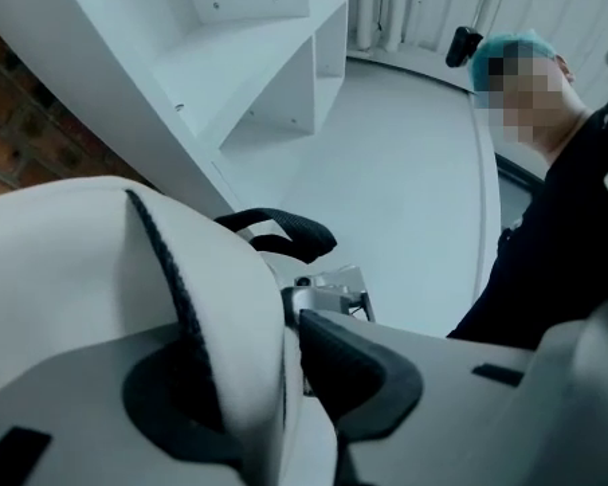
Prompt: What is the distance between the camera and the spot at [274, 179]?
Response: The camera is 452 millimetres from the spot at [274, 179].

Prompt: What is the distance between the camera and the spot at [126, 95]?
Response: The camera is 86 millimetres from the spot at [126, 95].

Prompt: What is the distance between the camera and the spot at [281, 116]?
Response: The camera is 457 millimetres from the spot at [281, 116].

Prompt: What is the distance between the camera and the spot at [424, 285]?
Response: The camera is 705 millimetres from the spot at [424, 285].

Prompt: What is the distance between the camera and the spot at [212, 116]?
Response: The camera is 155 millimetres from the spot at [212, 116].

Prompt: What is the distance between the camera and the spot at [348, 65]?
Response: The camera is 1077 millimetres from the spot at [348, 65].

